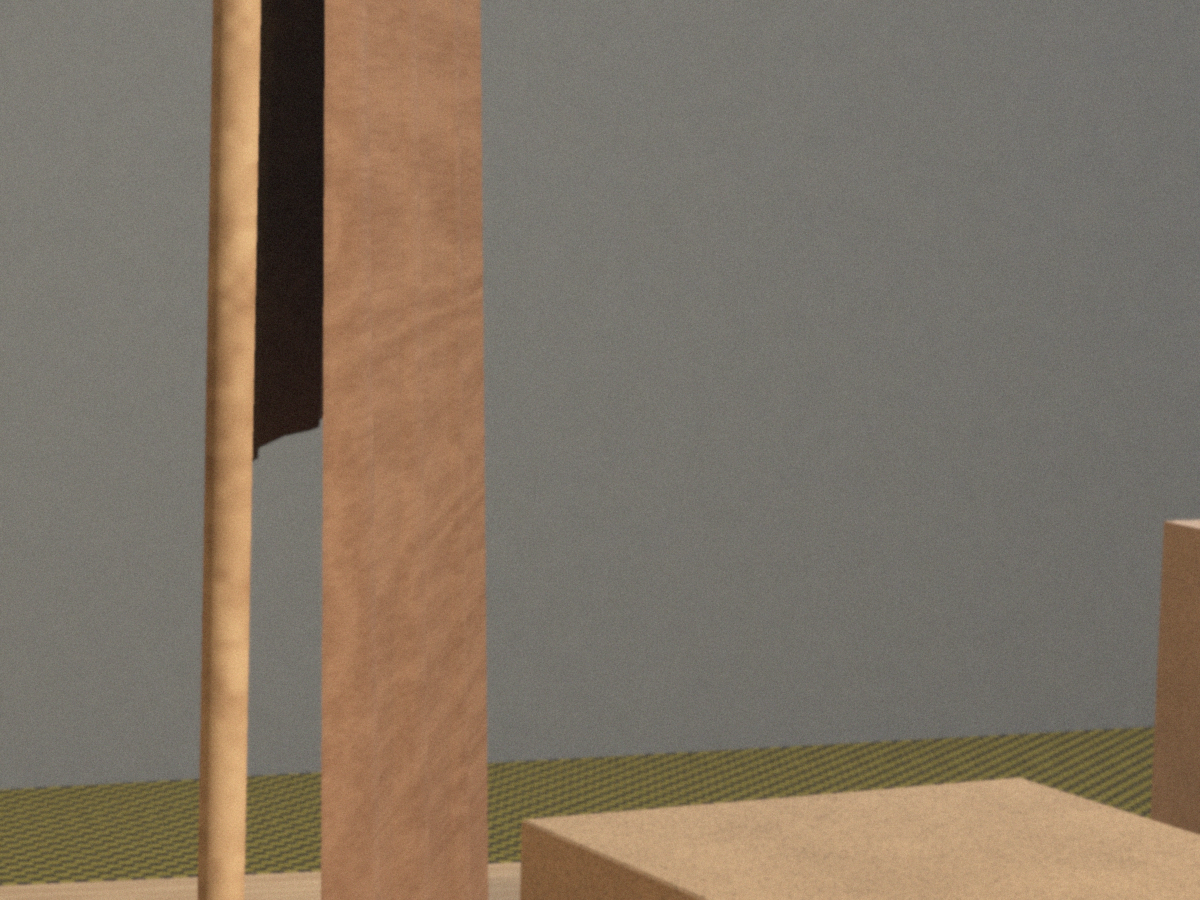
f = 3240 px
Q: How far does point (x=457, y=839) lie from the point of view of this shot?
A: I'd say 1.9 feet.
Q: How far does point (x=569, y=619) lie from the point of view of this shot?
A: I'd say 14.6 feet.
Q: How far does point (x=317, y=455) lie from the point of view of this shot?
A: I'd say 14.0 feet.
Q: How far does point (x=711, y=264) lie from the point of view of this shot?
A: I'd say 14.7 feet.
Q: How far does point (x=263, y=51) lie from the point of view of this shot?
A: I'd say 1.5 feet.
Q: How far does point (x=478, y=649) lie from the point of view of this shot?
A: I'd say 2.0 feet.
